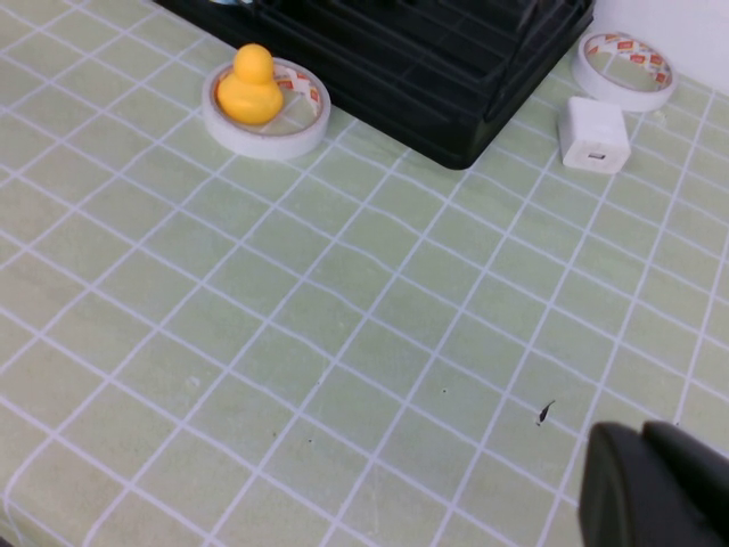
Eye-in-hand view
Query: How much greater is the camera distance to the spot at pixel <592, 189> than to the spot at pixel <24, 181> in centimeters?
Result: 9.0 centimetres
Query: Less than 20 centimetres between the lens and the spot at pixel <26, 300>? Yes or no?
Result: no
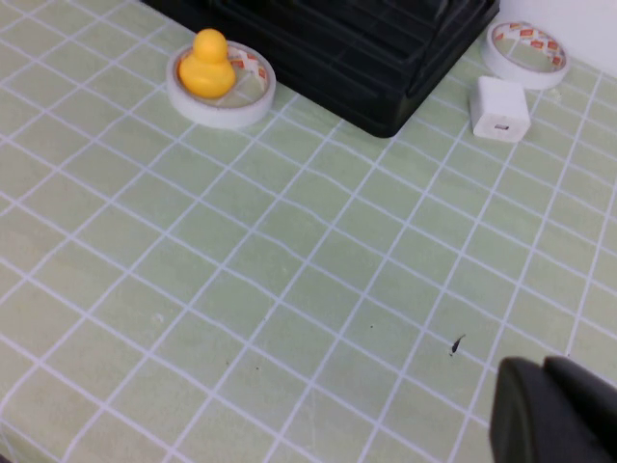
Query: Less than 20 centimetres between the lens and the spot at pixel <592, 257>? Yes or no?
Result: no
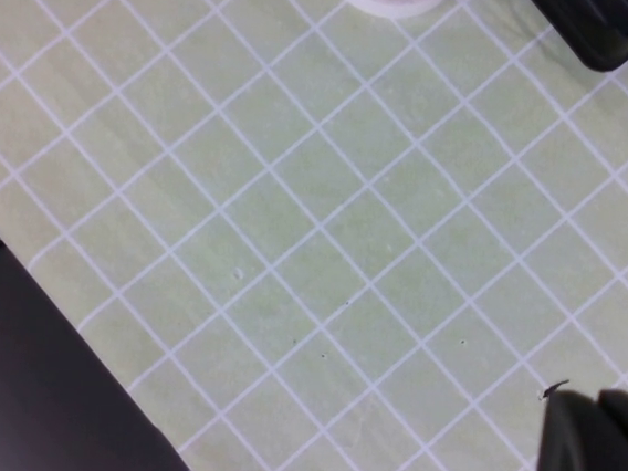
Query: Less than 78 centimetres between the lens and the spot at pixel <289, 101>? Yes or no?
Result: yes
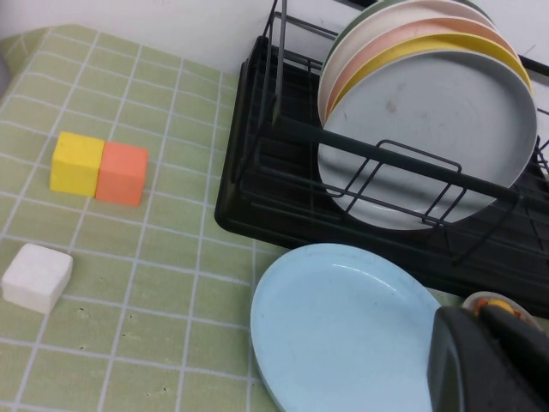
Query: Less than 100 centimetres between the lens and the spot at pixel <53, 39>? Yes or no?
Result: yes
